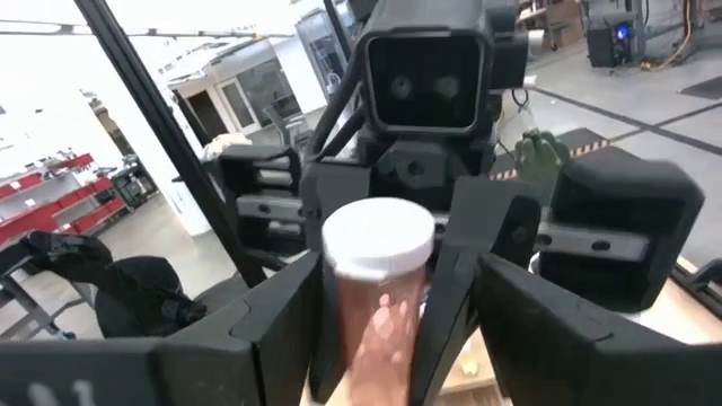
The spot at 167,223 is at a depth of 200.8 in.
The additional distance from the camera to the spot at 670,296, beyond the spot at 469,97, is 16.8 in.
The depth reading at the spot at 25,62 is 147.5 in.
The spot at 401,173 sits 6.0 in from the camera.
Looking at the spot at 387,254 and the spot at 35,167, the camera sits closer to the spot at 387,254.
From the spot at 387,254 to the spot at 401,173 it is 3.1 in.
